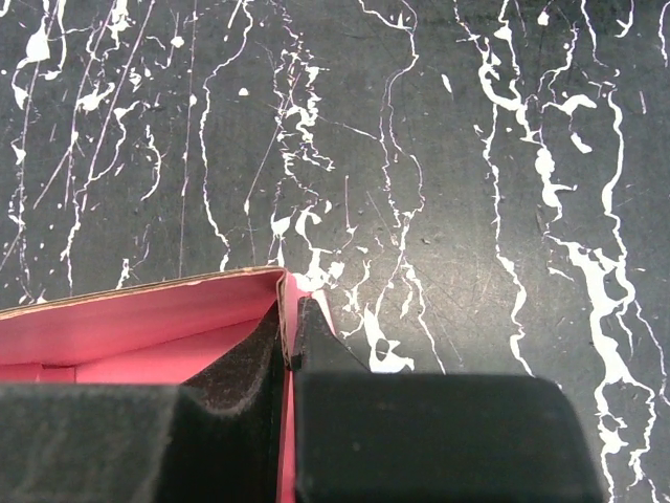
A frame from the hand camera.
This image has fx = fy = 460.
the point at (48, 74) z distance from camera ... 9.4 in
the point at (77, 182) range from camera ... 8.9 in
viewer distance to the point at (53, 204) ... 8.9 in
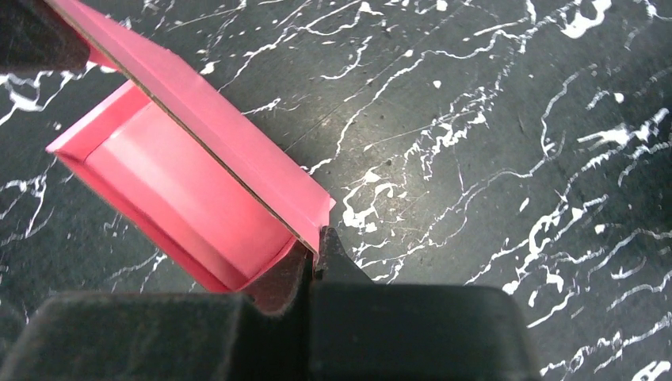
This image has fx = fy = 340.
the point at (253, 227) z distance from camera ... 8.7 in
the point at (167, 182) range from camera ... 8.3 in
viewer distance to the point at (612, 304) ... 9.8 in
